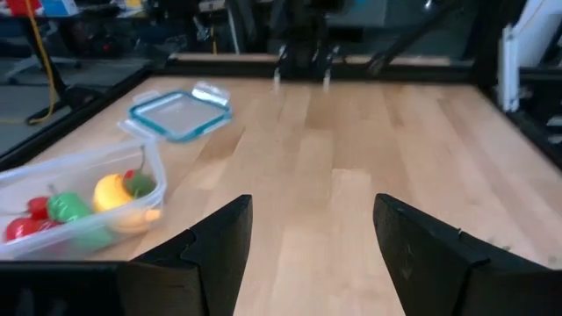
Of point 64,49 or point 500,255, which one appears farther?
point 64,49

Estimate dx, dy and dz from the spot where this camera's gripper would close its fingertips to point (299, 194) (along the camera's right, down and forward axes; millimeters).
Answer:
(8, 20, 226)

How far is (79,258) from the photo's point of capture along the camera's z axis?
0.268 meters

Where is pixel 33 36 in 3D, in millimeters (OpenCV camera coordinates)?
(-1780, -887, 2007)

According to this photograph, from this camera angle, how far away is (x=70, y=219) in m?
0.271

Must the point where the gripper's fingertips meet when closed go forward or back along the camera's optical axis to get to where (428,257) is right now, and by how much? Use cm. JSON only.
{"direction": "back", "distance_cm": 4.0}

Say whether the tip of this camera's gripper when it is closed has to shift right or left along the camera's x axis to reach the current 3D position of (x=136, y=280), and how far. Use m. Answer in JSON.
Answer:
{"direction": "left", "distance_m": 0.031}

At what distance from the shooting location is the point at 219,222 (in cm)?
8.1

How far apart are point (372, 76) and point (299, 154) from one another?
30.9cm

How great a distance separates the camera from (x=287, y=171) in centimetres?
37.0

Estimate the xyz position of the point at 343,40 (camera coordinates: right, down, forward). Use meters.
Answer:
(0.183, -0.366, 0.864)

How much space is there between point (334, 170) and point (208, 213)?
16.5 centimetres

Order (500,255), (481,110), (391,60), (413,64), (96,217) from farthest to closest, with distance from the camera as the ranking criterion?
1. (413,64)
2. (391,60)
3. (481,110)
4. (96,217)
5. (500,255)

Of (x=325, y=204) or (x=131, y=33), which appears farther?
(x=131, y=33)

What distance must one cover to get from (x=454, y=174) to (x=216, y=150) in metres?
0.321

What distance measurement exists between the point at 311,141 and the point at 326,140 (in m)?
0.023

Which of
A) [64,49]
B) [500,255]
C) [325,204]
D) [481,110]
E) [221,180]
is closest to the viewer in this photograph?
[500,255]

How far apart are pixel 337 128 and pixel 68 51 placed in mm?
4191

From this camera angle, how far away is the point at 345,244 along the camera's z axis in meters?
0.276

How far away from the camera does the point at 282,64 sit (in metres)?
0.618

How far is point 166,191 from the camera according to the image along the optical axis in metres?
0.343

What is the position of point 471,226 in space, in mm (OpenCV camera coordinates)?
(193, 68, 290)

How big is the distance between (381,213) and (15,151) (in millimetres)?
503

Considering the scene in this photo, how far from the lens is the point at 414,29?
0.529 m

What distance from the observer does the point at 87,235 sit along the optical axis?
0.832 feet

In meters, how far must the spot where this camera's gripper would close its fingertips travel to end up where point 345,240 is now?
0.189
